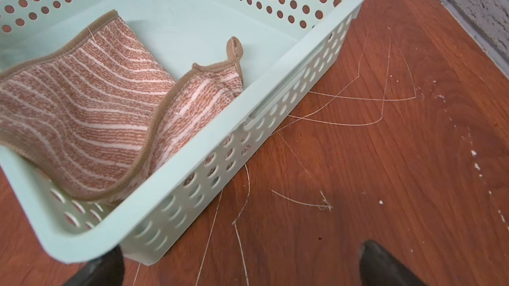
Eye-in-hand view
Q1. Which way should the camera pan to push the dishcloth seen at column 90, row 110 further from the centre of the view, left or right?
A1. right

Q2. If the robot's rightward approach in the camera view was meant to end in line with the dishcloth seen at column 90, row 110, which error did it make, overshot or stopped short?
A2. overshot

